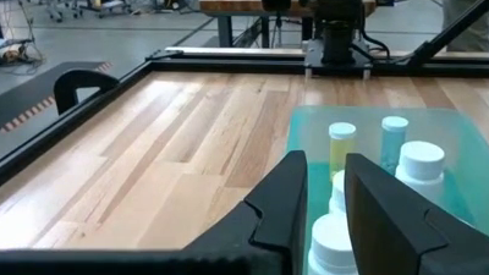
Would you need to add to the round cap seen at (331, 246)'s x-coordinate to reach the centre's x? no
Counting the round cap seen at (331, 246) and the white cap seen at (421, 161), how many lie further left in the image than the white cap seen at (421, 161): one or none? one
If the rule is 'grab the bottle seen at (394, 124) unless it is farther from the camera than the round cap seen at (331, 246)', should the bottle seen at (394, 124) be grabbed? no
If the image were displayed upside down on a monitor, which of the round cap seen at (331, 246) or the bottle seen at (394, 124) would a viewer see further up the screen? the round cap
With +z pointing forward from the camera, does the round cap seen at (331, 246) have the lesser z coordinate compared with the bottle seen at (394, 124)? yes
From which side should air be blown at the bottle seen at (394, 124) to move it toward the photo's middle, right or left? right
